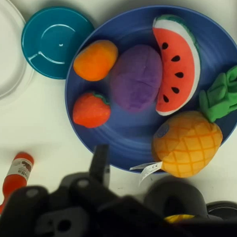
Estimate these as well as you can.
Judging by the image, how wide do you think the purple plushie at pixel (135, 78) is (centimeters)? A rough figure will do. 6 centimeters
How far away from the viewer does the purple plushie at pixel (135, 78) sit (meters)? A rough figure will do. 0.35 meters
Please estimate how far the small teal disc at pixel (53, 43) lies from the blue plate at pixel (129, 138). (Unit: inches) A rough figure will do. 7 inches
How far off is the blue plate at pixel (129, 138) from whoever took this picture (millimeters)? 467 millimeters
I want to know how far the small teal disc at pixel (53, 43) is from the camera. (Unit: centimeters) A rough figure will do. 39 centimeters
